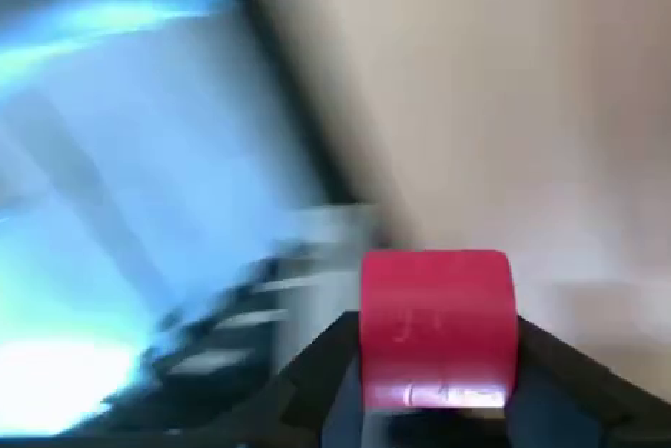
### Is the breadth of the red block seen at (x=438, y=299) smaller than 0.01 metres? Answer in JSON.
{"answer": false}

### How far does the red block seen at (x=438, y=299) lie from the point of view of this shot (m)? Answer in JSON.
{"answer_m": 0.087}

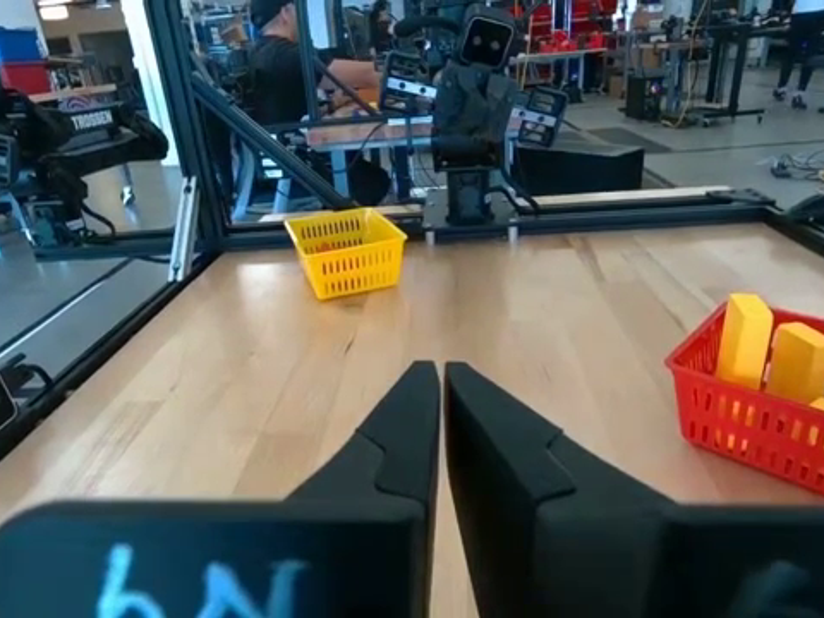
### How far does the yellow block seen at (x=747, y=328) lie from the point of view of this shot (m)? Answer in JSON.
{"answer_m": 0.298}

